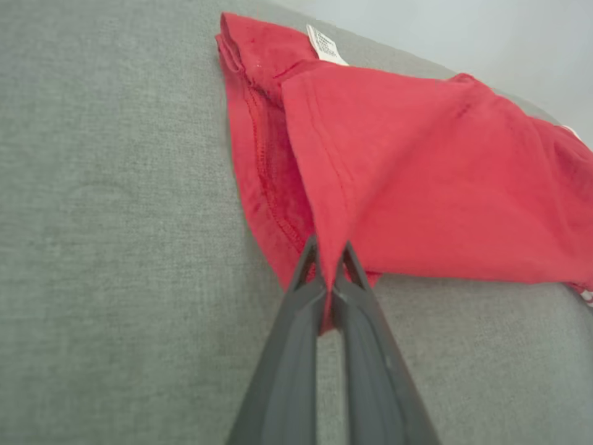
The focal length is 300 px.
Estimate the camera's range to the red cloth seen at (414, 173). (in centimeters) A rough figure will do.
20 centimetres
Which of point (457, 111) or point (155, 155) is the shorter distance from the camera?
Point (155, 155)
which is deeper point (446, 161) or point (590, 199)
Point (590, 199)
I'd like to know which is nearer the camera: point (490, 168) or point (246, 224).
Point (246, 224)
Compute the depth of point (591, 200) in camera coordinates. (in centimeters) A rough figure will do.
28 centimetres
